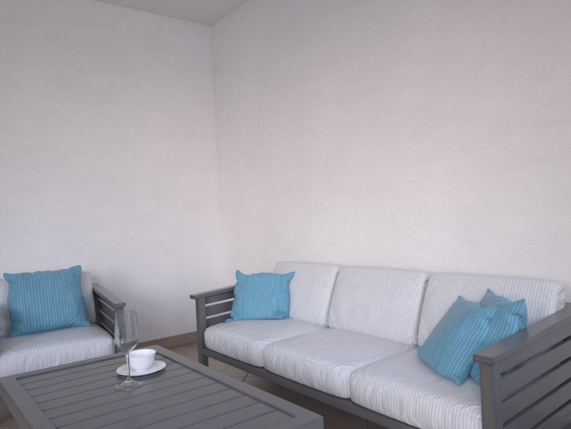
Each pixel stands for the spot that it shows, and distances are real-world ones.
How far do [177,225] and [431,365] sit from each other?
2.83 m

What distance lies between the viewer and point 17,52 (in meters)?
3.63

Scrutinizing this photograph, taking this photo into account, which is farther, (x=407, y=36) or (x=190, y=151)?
(x=190, y=151)

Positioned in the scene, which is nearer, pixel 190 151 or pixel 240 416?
pixel 240 416

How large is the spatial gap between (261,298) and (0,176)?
2065mm

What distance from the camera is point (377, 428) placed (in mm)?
2501

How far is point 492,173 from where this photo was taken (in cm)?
249

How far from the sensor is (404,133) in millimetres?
2916

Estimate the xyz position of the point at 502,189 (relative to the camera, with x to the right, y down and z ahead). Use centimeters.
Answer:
(108, -12, 245)

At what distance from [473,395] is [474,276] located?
699 millimetres

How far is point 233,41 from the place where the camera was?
4.33 m

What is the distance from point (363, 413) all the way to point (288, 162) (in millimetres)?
2099

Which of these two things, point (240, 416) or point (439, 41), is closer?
point (240, 416)

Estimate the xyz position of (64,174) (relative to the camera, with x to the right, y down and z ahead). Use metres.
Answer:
(-1.70, -0.31, 3.80)

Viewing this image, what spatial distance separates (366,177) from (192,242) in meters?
1.93

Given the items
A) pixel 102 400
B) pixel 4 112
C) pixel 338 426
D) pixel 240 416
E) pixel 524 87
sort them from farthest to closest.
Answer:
1. pixel 4 112
2. pixel 338 426
3. pixel 524 87
4. pixel 102 400
5. pixel 240 416

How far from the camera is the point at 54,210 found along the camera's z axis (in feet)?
12.3

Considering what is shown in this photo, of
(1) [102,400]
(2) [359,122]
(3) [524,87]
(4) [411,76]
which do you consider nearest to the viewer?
(1) [102,400]

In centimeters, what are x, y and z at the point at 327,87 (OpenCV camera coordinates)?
(29, -87, 342)

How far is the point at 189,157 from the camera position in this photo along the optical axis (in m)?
4.46

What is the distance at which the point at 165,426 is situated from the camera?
1524 mm

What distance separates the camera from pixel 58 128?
12.4ft

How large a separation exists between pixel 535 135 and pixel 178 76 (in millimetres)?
3106
